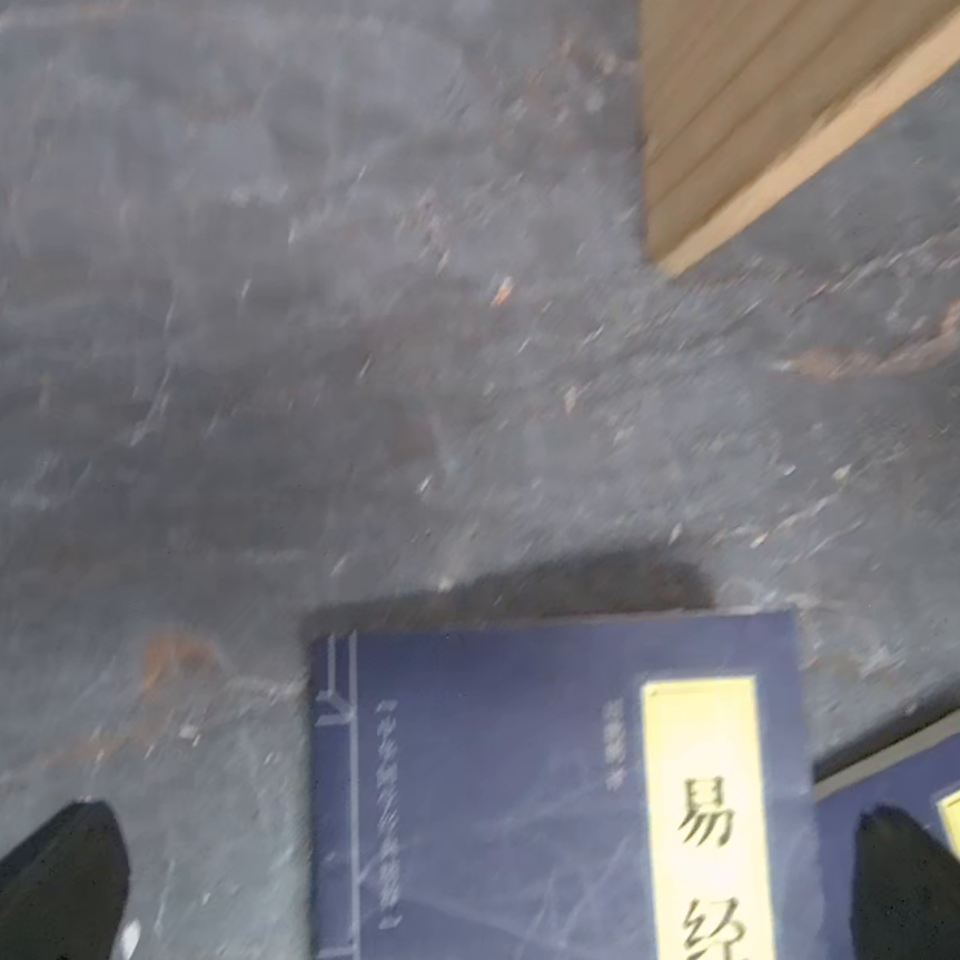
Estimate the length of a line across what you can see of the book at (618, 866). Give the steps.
True span ≈ 13.3 cm
Edge pixels: (312, 871), (819, 863)
Span in the image = √((819 - 312)² + (871 - 863)²) = 507 px
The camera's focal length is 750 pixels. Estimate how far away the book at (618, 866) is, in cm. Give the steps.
Distance = focal length · true span / span in the image = 750 · 13.3 / 507 = 19.7 cm
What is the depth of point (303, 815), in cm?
19.1
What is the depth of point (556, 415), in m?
0.242
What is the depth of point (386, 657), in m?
0.198
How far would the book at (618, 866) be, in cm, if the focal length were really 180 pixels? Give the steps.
Distance = focal length · true span / span in the image = 180 · 13.3 / 507 = 4.7 cm
